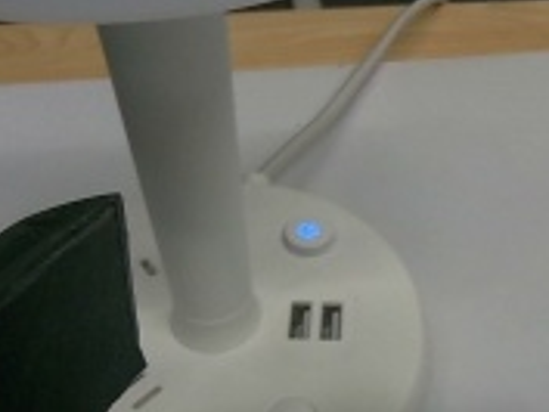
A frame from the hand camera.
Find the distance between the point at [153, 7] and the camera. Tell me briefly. From where the picture was taken, the point at [153, 7] is about 9.4 centimetres away.
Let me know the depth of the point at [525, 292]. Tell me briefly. In this image, the depth of the point at [525, 292] is roughly 23.0 centimetres.
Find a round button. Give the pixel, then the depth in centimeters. [308, 233], 21.3 centimetres
